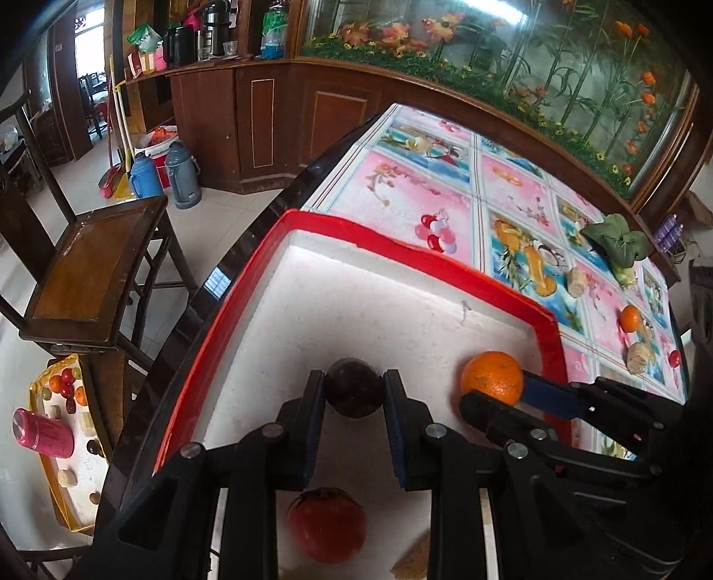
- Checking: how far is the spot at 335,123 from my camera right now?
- 100.7 cm
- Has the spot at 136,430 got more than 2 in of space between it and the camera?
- Yes
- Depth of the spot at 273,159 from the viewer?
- 118.8 cm
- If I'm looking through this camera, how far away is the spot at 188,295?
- 88.3 cm
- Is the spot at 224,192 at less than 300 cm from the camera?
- Yes
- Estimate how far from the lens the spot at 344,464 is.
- 11.2 cm
